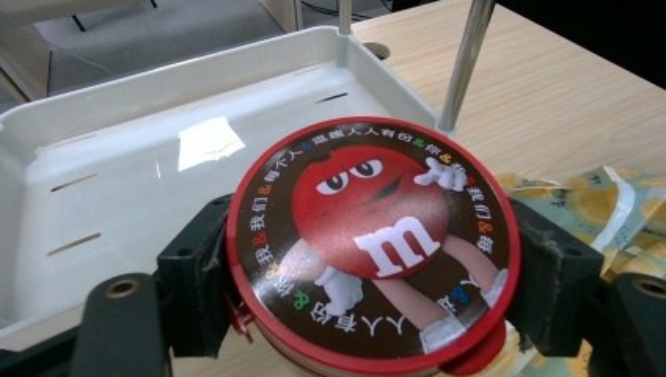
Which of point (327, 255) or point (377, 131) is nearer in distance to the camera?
point (327, 255)

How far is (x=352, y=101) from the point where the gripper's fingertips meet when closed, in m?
0.237

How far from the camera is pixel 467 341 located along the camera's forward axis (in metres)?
0.064

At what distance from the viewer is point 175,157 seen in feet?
0.953

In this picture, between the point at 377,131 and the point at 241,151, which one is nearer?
the point at 377,131

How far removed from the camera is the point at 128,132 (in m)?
0.310

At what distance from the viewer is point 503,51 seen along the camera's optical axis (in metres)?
0.460

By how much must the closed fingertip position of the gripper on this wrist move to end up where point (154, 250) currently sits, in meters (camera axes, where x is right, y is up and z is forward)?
(-0.134, -0.036, 0.124)

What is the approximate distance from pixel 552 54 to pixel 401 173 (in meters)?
0.490

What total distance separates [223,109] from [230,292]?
11.06 inches

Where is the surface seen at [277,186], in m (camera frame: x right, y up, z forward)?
(-0.014, 0.001, 0.085)

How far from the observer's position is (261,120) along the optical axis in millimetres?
318

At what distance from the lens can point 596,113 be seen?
14.73 inches

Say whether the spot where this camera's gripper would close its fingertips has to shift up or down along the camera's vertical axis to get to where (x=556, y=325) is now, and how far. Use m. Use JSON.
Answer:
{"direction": "down", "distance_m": 0.021}

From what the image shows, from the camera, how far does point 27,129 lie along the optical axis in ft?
0.938

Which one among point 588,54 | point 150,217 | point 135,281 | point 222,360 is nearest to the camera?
point 135,281

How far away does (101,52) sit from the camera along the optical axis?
5.958 feet

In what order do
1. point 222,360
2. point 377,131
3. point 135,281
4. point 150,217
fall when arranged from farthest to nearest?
point 150,217 → point 222,360 → point 377,131 → point 135,281

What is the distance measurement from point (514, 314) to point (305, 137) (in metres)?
0.069

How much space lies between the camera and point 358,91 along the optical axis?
340 millimetres

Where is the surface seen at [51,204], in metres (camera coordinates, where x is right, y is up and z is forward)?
(-0.218, -0.013, 0.261)

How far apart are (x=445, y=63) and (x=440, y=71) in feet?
0.070

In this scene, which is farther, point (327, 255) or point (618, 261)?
point (618, 261)

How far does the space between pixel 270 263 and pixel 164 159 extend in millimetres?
256

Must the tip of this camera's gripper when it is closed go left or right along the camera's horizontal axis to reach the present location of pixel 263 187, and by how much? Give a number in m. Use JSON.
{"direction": "left", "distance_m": 0.027}

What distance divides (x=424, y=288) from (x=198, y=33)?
2.194 m

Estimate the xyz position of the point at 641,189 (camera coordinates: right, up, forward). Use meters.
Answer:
(0.192, 0.000, 0.211)
